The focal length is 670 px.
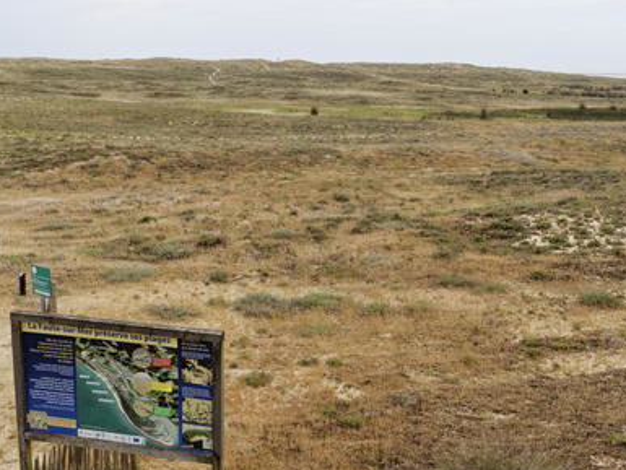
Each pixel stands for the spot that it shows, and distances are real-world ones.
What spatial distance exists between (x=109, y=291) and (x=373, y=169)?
94.8 feet

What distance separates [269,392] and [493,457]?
194 inches

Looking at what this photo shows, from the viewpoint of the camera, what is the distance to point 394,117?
259ft

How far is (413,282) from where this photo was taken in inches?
853

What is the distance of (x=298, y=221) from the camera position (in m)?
30.2

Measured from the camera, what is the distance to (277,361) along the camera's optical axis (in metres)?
15.1

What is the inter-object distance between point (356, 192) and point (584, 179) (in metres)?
13.9

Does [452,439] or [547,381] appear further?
[547,381]

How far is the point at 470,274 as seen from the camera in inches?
889

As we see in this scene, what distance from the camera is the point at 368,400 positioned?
43.3 ft

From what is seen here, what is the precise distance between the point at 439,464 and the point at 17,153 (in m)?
42.8

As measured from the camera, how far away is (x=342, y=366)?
587 inches

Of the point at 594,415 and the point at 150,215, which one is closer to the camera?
the point at 594,415

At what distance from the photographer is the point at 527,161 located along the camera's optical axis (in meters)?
49.6

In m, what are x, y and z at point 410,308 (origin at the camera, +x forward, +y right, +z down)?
(18.90, 2.75, 2.10)

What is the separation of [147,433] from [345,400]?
6260 millimetres

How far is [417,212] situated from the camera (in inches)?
1310

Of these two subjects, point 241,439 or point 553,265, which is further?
point 553,265

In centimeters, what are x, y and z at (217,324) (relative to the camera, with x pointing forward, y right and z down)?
(1743, -253, 237)

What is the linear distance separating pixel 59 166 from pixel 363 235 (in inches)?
920

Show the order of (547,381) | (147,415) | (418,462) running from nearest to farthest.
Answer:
(147,415) → (418,462) → (547,381)

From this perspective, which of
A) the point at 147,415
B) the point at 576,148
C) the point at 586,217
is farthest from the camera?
the point at 576,148

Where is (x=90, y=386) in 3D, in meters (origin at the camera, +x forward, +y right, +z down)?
(7.65, -2.60, 1.77)
